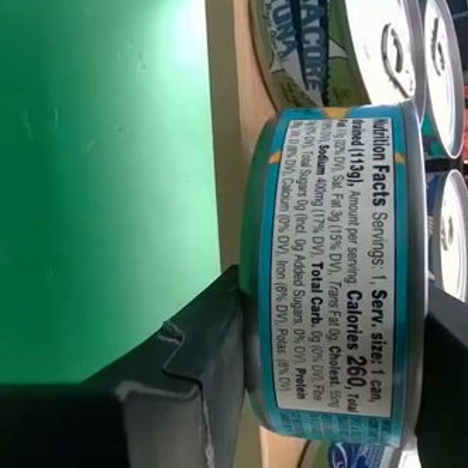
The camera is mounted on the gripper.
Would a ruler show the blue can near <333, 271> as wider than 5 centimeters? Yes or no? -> No.
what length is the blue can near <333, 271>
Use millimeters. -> Somewhere around 68 millimeters.
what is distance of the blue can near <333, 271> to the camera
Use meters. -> Around 0.08 meters.
